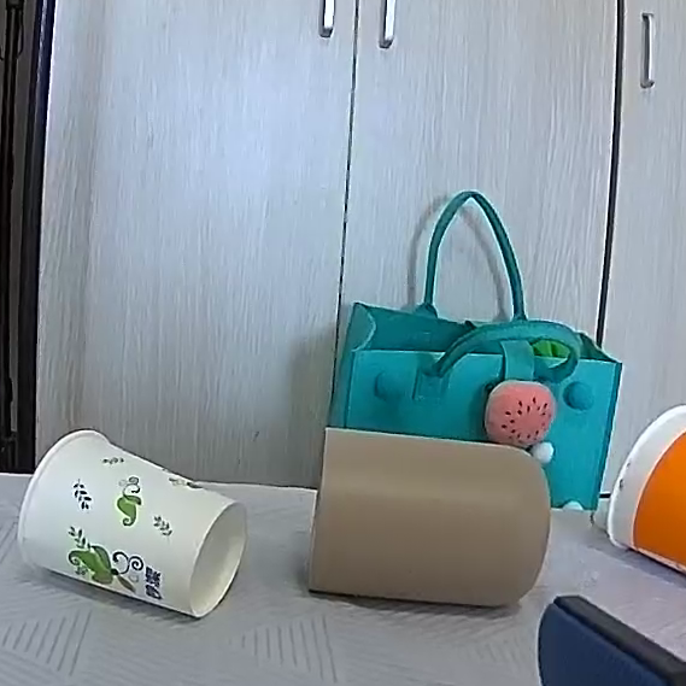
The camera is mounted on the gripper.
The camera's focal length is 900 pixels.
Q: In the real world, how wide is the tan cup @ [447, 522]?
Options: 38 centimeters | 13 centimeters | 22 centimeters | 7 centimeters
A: 7 centimeters
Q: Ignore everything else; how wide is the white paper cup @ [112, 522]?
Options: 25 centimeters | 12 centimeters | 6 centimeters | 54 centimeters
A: 6 centimeters
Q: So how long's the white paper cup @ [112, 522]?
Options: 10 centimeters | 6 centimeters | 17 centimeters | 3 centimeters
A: 10 centimeters
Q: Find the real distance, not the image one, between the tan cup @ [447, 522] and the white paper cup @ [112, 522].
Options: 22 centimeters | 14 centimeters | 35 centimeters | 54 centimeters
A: 14 centimeters
